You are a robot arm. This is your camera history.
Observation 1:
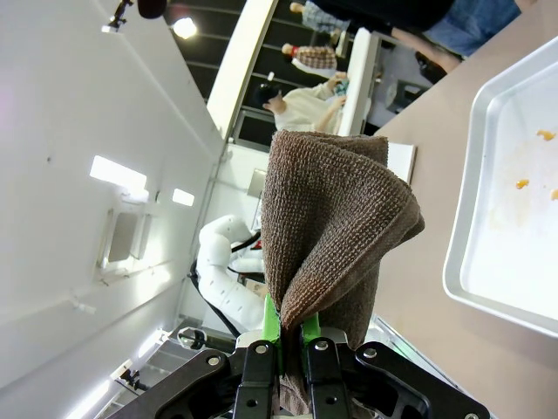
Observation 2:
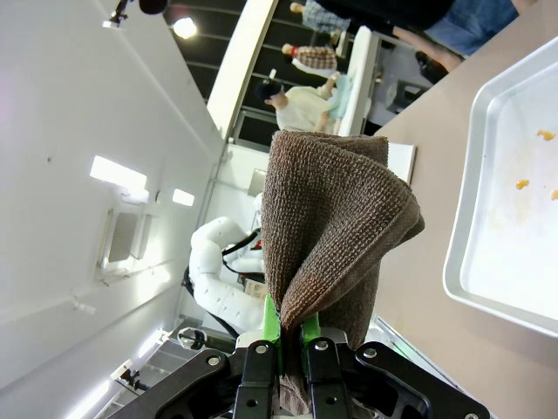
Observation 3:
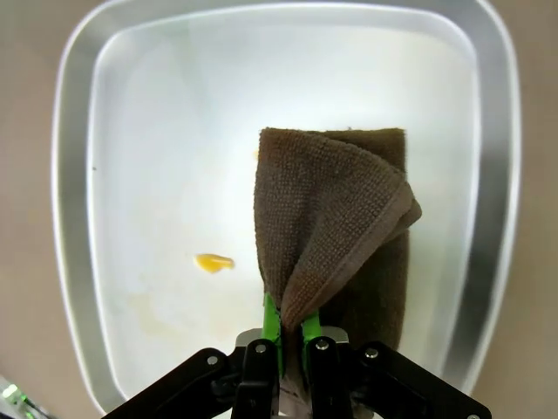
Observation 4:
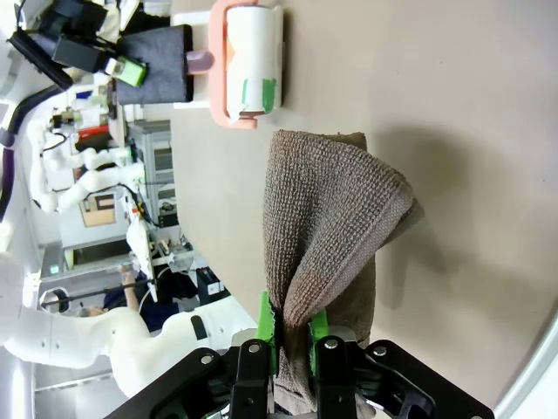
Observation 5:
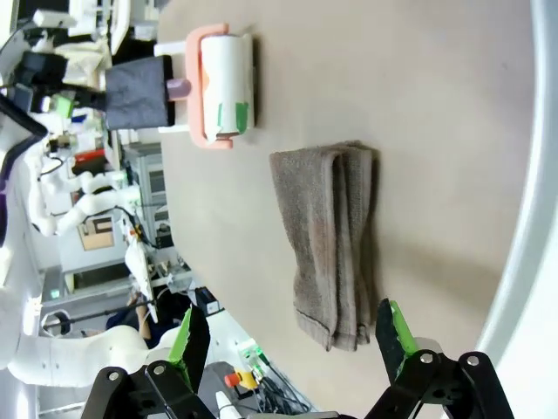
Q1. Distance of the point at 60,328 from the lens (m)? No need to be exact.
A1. 1.7 m

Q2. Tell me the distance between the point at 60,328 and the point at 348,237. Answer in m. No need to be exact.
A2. 2.2 m

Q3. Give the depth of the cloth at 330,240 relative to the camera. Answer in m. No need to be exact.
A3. 0.2 m

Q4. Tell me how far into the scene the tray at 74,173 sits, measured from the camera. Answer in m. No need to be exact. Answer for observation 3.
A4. 0.2 m

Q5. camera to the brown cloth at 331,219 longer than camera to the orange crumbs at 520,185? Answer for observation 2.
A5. Nope

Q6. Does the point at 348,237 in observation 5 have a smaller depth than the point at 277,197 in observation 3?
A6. Nope

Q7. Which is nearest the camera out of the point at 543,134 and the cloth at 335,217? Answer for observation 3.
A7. The cloth at 335,217

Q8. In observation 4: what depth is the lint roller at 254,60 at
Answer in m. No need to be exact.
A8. 0.3 m

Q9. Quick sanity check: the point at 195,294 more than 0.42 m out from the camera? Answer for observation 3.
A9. Nope

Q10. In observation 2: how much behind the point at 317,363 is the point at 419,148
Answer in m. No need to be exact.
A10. 0.6 m

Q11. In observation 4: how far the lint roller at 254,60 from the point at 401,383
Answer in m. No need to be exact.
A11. 0.3 m

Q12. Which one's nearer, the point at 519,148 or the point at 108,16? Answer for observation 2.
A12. The point at 519,148

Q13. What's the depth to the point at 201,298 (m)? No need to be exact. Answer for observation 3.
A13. 0.2 m

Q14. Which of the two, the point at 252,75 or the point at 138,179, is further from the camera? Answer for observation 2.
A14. The point at 252,75

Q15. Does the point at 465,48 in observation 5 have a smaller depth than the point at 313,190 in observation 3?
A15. Nope

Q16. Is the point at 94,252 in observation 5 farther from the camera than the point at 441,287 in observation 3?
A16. Yep

